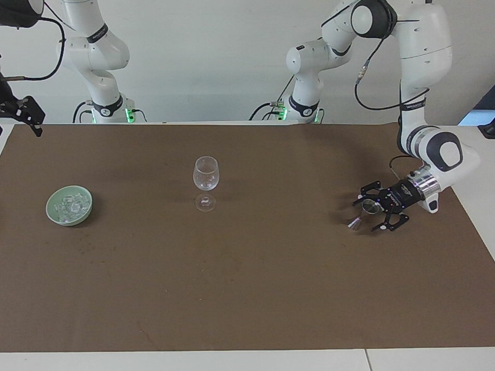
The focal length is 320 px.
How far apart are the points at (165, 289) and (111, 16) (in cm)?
130.2
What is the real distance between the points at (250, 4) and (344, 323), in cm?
138.5
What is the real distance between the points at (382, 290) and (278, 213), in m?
0.358
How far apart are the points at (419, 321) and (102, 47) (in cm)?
125.0
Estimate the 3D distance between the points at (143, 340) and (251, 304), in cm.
29.4
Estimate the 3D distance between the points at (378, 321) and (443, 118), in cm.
192.8
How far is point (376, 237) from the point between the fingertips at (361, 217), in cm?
8.2
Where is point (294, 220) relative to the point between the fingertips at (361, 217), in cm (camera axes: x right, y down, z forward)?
-19.3, 1.4, 4.5
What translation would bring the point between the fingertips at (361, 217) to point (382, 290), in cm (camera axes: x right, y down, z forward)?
1.7, 19.6, -8.5
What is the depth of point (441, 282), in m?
0.900
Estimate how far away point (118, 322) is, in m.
0.820
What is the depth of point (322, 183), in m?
1.083
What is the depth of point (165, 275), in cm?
89.4
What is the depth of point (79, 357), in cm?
77.2
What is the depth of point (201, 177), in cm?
92.6
